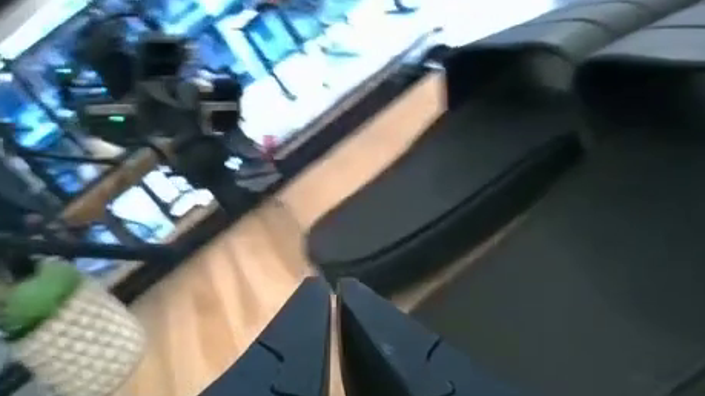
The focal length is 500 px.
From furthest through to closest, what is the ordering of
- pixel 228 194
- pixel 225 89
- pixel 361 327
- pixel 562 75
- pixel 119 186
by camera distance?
pixel 119 186
pixel 228 194
pixel 225 89
pixel 562 75
pixel 361 327

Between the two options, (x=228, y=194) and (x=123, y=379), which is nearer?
(x=123, y=379)

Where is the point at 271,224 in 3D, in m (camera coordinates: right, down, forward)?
(-0.122, 0.040, 0.734)

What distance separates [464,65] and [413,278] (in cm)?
15.3

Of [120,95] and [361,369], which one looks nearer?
[361,369]

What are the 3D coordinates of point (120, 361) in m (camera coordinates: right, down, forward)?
(-0.293, 0.207, 0.598)

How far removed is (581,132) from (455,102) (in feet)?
0.312

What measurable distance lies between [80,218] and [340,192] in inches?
56.73

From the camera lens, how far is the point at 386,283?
25.5 centimetres

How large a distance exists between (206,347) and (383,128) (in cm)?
41.5

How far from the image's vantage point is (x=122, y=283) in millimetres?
803

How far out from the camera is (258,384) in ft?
0.201

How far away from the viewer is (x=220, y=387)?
0.198 feet

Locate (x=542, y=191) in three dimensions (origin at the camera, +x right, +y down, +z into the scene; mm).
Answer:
(93, -3, 258)

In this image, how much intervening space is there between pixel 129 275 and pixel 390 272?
68.9cm

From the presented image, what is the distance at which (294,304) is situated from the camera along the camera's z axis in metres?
0.088

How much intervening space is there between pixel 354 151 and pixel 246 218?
0.667 feet

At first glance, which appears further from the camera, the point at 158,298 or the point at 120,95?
the point at 158,298

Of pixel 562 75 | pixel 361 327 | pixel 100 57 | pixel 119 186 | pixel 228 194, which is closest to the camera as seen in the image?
pixel 361 327

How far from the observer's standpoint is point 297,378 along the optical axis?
0.064m

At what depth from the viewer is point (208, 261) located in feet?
2.465

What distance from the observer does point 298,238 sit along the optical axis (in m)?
0.649

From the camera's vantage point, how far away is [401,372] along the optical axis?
0.066 m
